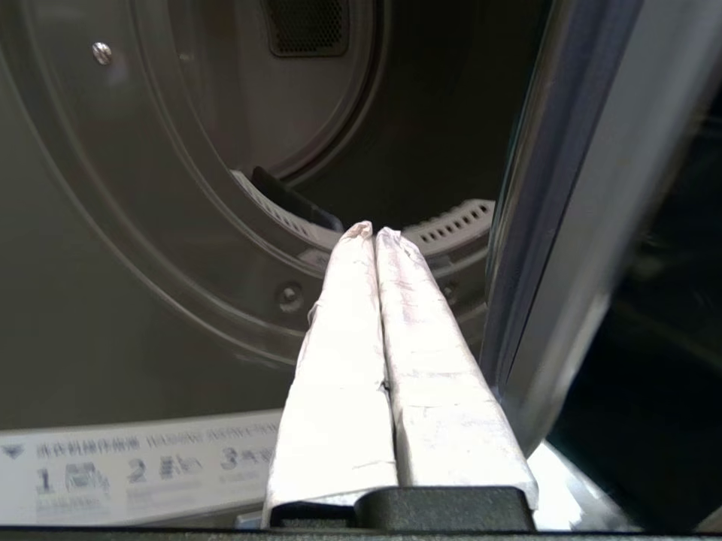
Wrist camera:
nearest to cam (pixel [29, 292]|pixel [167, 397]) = Pixel [29, 292]
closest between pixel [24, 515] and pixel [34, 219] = Pixel [34, 219]
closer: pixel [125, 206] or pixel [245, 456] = Pixel [125, 206]
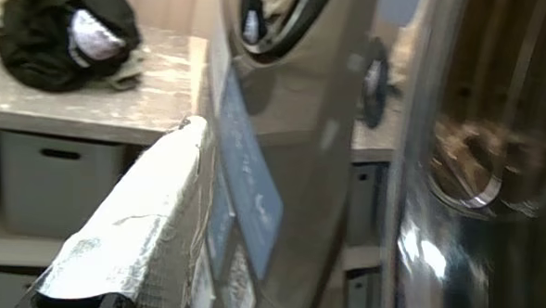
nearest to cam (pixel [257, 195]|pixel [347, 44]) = Pixel [347, 44]
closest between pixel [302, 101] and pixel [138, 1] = Pixel [302, 101]
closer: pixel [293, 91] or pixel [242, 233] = Pixel [293, 91]
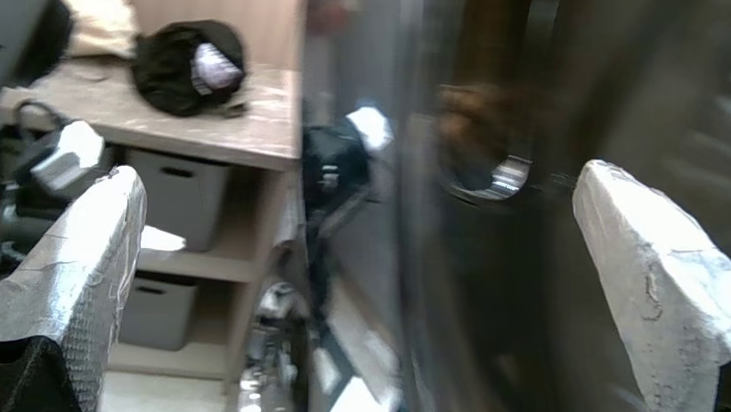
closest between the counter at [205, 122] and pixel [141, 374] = The counter at [205, 122]
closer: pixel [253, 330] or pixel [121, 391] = Pixel [253, 330]
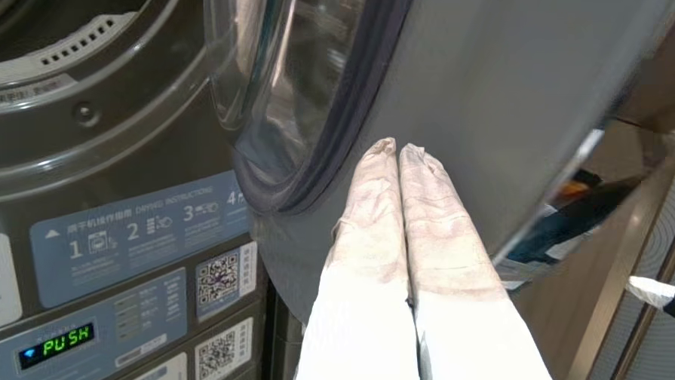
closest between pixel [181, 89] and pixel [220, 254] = Pixel [181, 89]
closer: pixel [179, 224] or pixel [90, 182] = Pixel [90, 182]
